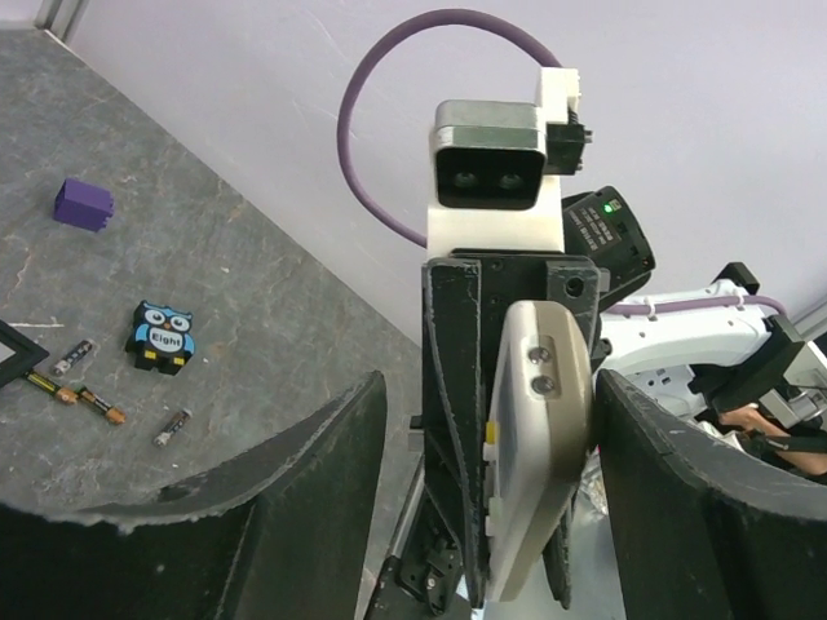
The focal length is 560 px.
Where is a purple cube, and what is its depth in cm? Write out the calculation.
Pixel: (82, 206)
Opposite edges: (78, 226), (91, 185)
Apparent size = √((91 − 78)² + (226 − 185)²) = 43 px
Actual size ≈ 4.2 cm
Distance = focal length × actual size ÷ apparent size = 560 × 4.2 ÷ 43 = 54.7 cm
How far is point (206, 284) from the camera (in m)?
0.629
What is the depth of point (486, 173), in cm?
21.3
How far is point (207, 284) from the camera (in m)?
0.631
